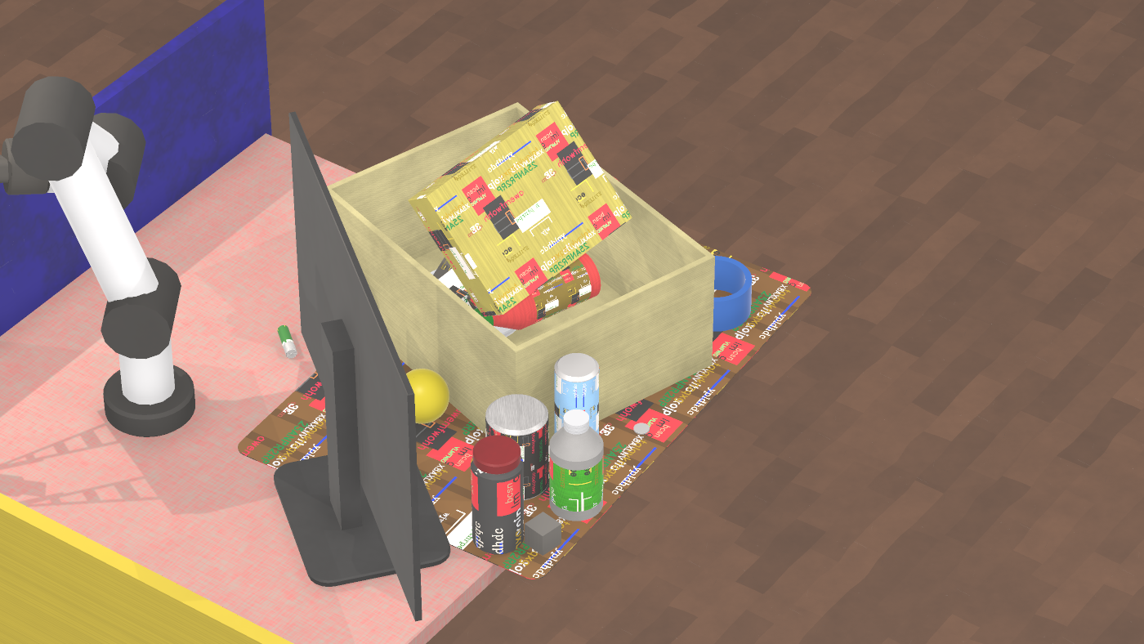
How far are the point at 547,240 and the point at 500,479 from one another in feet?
1.244

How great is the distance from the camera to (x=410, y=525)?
429.9 centimetres

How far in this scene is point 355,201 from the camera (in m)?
4.884

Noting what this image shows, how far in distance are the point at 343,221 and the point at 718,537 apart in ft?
3.090

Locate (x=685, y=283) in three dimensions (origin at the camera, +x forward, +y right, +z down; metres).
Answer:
(4.730, 0.136, -0.047)

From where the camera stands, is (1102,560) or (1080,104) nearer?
(1102,560)

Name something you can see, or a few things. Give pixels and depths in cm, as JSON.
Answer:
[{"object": "battery", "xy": [287, 342], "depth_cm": 486.1}, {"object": "box", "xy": [520, 209], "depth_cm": 473.5}]

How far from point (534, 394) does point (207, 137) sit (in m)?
0.704

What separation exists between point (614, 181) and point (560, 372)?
0.333 meters

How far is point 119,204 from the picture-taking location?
15.054 feet

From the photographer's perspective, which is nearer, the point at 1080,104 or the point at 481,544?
the point at 481,544

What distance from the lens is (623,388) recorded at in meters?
4.761

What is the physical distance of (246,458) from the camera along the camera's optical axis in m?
4.711

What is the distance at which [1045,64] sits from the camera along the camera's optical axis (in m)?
6.412

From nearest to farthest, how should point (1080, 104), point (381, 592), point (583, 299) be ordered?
point (381, 592)
point (583, 299)
point (1080, 104)

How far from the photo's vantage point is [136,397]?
15.519 ft

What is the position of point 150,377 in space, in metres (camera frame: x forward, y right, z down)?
(4.709, -0.506, 0.066)

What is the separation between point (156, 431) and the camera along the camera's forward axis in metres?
4.733
